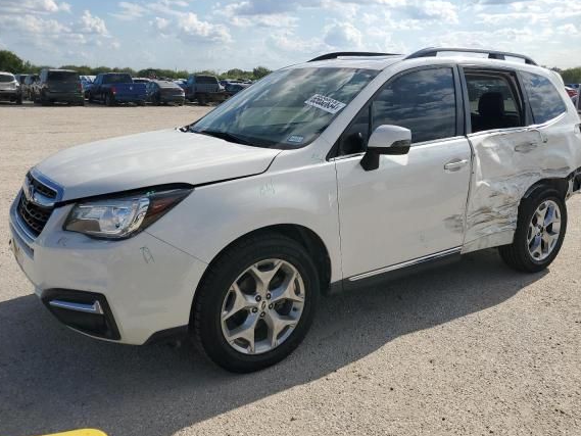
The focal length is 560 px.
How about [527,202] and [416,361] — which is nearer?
[416,361]

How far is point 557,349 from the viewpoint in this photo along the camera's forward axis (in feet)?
11.8

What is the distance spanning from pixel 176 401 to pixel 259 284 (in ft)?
2.55

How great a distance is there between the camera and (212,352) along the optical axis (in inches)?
123

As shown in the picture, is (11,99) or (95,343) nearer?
(95,343)

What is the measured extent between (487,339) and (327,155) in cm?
167

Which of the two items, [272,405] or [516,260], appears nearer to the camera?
[272,405]

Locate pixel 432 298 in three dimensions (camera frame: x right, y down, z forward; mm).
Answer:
(1129, 641, 4401)

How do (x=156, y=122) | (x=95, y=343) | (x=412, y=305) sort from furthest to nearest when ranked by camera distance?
(x=156, y=122), (x=412, y=305), (x=95, y=343)

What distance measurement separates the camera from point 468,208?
4.16 m

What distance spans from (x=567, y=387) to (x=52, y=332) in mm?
3239

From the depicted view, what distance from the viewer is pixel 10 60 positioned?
71209 mm

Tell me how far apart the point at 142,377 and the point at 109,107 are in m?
29.6

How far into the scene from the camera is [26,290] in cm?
439

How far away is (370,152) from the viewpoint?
11.4 ft

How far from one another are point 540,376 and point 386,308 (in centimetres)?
122

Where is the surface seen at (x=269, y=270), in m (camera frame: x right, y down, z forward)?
(-0.12, 0.30, 3.21)

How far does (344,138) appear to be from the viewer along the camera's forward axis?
3.49 m

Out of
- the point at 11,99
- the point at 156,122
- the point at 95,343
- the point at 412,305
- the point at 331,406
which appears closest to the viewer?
the point at 331,406

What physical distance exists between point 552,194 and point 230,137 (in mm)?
2930

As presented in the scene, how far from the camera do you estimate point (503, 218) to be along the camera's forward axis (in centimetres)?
448

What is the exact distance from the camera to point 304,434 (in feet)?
9.07

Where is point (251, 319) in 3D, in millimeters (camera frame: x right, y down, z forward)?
(-224, 584, 3221)
